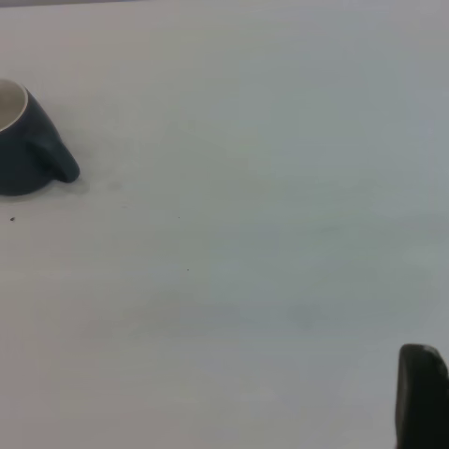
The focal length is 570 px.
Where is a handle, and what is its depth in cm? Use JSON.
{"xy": [54, 153], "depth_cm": 54.8}
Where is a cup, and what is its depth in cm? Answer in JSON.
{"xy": [36, 158], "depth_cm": 54.2}
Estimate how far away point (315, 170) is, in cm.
60.1
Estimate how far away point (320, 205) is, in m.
0.577
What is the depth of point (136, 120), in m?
0.644
